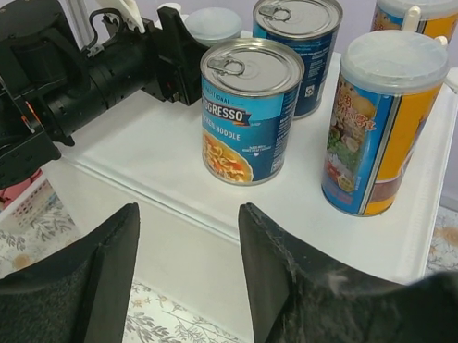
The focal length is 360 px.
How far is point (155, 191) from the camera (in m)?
0.350
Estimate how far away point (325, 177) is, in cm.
32.8
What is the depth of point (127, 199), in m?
0.368
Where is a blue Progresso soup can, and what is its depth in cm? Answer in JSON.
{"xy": [253, 76], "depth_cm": 29.7}
